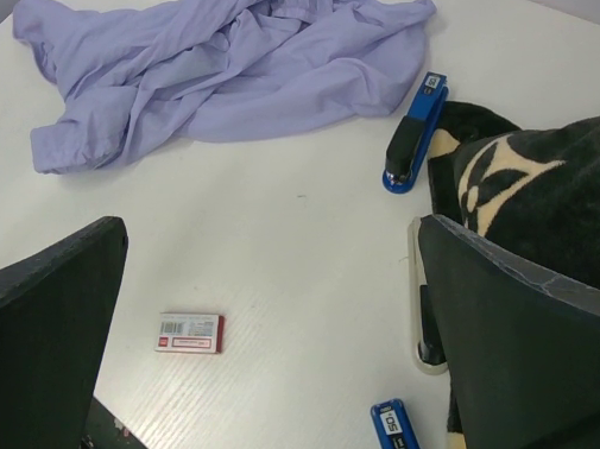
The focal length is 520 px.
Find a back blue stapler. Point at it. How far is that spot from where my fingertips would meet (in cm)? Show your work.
Where the fingertips would meet: at (271, 224), depth ≈ 15.0 cm
Back blue stapler: at (415, 132), depth ≈ 55.5 cm
Forward = object depth - fingertip depth = 55.5 - 15.0 = 40.5 cm
Right of the fingertips ≈ 15.1 cm
Down from the fingertips ≈ -5.4 cm
Straight-line distance = √(forward² + right² + down²) = √(40.5² + 15.1² + (-5.4)²) = 43.6 cm
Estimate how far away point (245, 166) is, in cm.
63.6
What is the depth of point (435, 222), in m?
0.137
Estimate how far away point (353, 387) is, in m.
0.502
